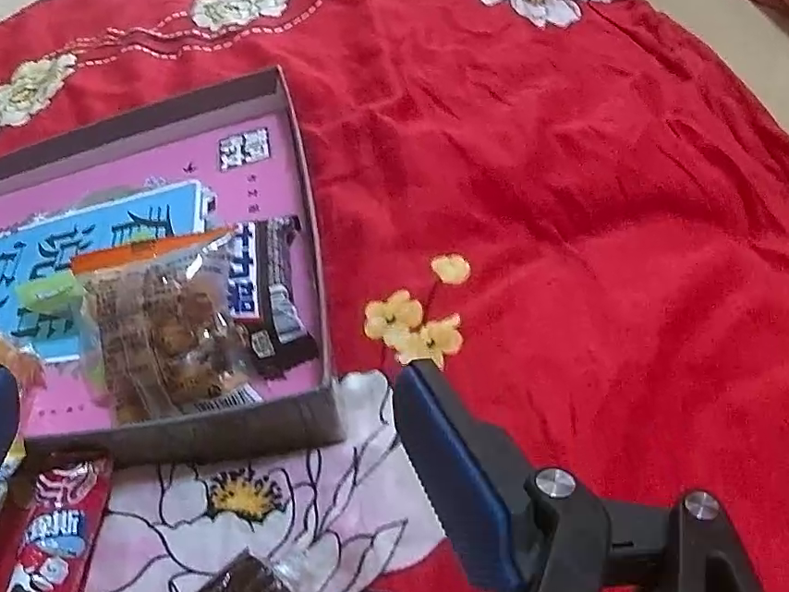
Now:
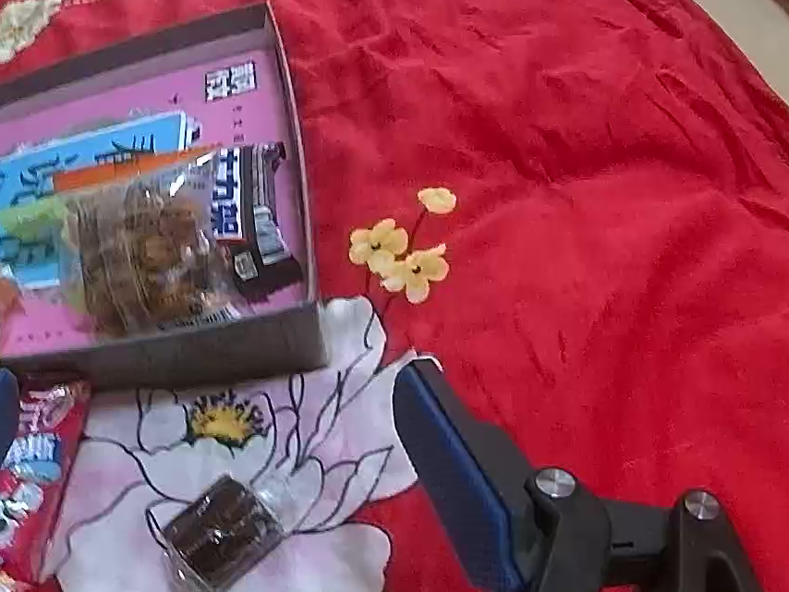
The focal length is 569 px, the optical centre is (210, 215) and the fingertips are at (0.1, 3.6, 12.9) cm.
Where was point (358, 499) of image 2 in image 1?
[374, 571]
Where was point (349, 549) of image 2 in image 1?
out of view
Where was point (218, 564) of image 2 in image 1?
out of view
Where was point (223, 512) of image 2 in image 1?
[243, 588]
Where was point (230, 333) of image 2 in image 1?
[248, 411]
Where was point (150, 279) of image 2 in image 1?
[168, 363]
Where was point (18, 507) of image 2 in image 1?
[44, 580]
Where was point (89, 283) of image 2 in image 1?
[109, 363]
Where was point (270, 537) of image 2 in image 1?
out of view
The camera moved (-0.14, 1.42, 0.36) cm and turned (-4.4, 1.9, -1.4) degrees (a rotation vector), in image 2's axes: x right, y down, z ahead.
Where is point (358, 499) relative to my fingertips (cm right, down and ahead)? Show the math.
In image 1: (374, 571)
Lens distortion: too large to triangulate
Depth ≈ 15.0 cm
Right of the camera ≈ 4.4 cm
Down from the camera ≈ 8.4 cm
From the fingertips = (right, down, depth) − fingertips = (4.4, 8.4, 15.0) − (0.1, 3.6, 12.9) = (4.3, 4.8, 2.1) cm
Between the fingers? no
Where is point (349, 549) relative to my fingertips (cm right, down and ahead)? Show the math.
In image 1: out of view, so can't triangulate
Depth ≈ 13.9 cm
Right of the camera ≈ 4.0 cm
Down from the camera ≈ 9.6 cm
From the fingertips = (right, down, depth) − fingertips = (4.0, 9.6, 13.9) − (0.1, 3.6, 12.9) = (3.9, 6.0, 1.0) cm
Between the fingers? no
